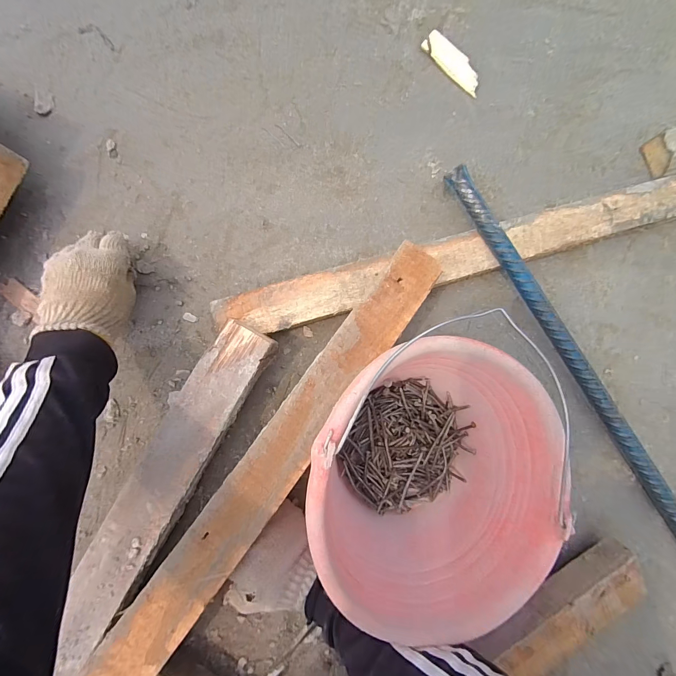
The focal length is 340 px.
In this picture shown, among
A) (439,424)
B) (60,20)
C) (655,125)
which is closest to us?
(439,424)

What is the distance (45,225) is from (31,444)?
34.4 centimetres

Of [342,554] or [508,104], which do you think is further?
[508,104]

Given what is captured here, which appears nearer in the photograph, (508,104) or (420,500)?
(420,500)

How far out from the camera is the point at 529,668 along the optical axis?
37.9 cm

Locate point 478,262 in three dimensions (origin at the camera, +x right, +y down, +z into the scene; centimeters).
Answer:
(18.4, -9.9, 45.0)

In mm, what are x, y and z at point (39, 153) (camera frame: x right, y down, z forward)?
(-396, -245, 455)

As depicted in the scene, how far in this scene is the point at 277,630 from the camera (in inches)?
16.35

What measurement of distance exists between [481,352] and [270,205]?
33.8 centimetres

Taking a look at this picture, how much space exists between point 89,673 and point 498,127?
0.80 meters

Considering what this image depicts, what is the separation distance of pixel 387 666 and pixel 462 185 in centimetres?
50.2

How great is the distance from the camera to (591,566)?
1.357 ft

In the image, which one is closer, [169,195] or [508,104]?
[169,195]

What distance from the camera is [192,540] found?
327 mm

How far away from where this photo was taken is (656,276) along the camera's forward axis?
1.672 feet

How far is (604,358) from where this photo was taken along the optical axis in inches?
19.28

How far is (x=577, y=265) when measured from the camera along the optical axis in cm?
50.1

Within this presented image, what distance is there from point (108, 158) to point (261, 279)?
263 mm

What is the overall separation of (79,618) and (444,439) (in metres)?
0.43

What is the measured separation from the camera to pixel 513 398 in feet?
1.10

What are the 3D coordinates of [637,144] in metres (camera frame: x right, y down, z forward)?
(0.461, -0.297, 0.528)

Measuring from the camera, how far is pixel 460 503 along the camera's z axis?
41.0cm

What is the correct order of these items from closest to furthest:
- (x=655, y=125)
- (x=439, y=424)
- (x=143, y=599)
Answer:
(x=143, y=599)
(x=439, y=424)
(x=655, y=125)
